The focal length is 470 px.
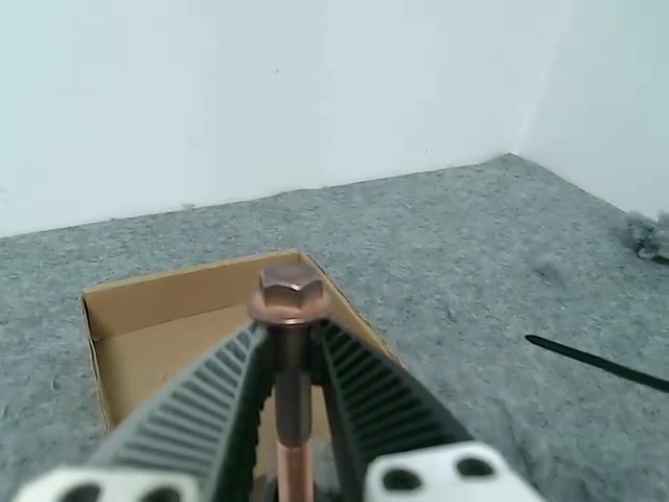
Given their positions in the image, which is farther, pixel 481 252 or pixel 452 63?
pixel 452 63

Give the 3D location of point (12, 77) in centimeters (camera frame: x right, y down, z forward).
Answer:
(-26.5, -14.7, 38.7)

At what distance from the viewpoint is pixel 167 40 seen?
0.434m

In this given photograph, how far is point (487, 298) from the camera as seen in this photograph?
1.354ft

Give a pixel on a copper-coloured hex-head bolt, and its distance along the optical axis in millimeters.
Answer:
(290, 298), 112 millimeters

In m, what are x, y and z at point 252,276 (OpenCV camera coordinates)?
(-0.064, 0.015, 0.364)

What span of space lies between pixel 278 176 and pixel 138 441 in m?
0.502

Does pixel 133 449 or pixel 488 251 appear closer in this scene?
pixel 133 449

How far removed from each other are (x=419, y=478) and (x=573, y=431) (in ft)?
0.821

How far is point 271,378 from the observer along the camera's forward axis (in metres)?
0.117

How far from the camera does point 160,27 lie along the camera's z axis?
0.426 meters

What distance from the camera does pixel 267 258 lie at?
1.185 feet

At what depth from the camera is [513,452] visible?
10.27 inches

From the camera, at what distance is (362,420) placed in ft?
0.274

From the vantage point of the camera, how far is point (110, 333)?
1.077 feet

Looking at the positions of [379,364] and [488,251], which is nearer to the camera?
[379,364]

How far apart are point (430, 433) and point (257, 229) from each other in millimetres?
406

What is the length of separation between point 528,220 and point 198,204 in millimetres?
373
